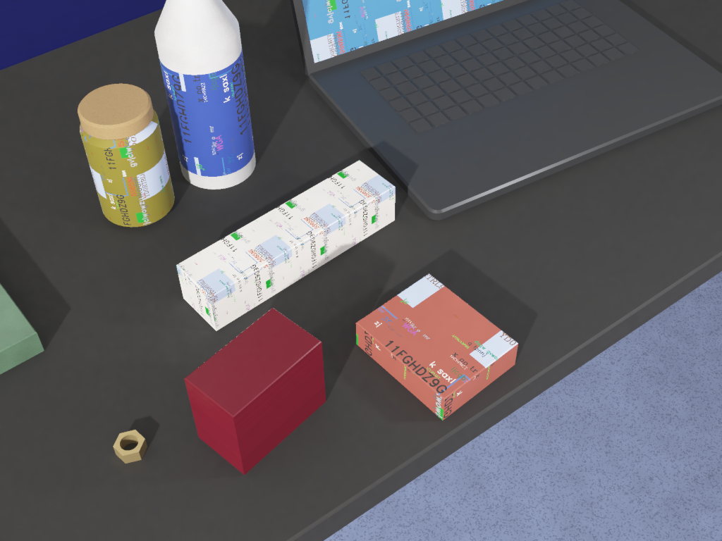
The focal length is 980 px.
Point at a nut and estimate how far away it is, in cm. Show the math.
Location: (126, 440)
Edges: (114, 450), (146, 442)
Size in the image = √((146 − 114)² + (450 − 442)²) = 33 px
Actual size ≈ 2.2 cm
Depth = focal length × actual size / size in the image = 980 × 2.2 / 33 = 65.3 cm
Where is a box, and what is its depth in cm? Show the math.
Location: (436, 345)
Edges: (389, 301), (485, 386)
Size in the image = √((485 − 389)² + (386 − 301)²) = 128 px
Actual size ≈ 9.8 cm
Depth = focal length × actual size / size in the image = 980 × 9.8 / 128 = 75.0 cm
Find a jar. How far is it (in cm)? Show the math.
Location: (126, 154)
Edges: (109, 84), (144, 225)
Size in the image = √((144 − 109)² + (225 − 84)²) = 145 px
Actual size ≈ 12.1 cm
Depth = focal length × actual size / size in the image = 980 × 12.1 / 145 = 81.8 cm
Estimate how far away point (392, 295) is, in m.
0.784
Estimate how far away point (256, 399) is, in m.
0.632
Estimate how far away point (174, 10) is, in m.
0.761
